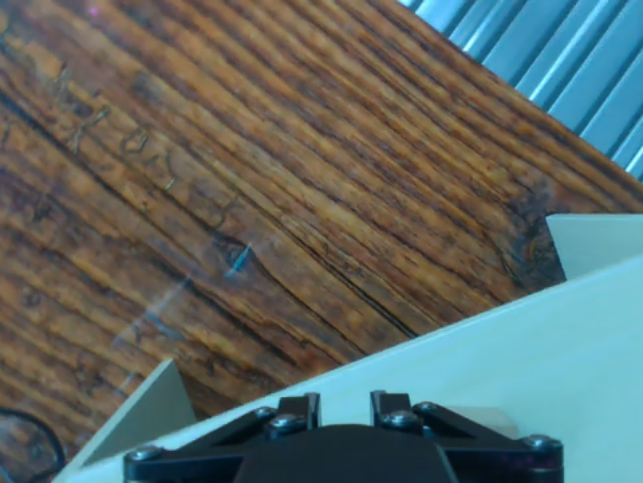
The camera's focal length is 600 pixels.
- Is the separation between the spot at pixel (308, 156) and the camera under 100 centimeters?
- Yes
- What depth would a depth sensor at the camera report for the spot at pixel (389, 203)? Reply in plain English.
- The spot at pixel (389, 203) is at a depth of 56.9 centimeters.
- I need to know if the spot at pixel (197, 302) is closer than 20 centimeters to the camera.
- No
- Guess how far the spot at pixel (24, 252) is from the lens. Reply in plain English.
- Along the camera's viewing axis, the spot at pixel (24, 252) is 55.9 centimeters out.
- Please tell me the depth of the spot at pixel (414, 90) as seen from the camera. Reply in plain English.
- The z-distance from the camera to the spot at pixel (414, 90) is 56.6 centimeters.
- Need depth of the spot at pixel (474, 113) from the camera. Reply in plain English.
- Relative to the camera, the spot at pixel (474, 113) sits at a depth of 56.9 centimeters.
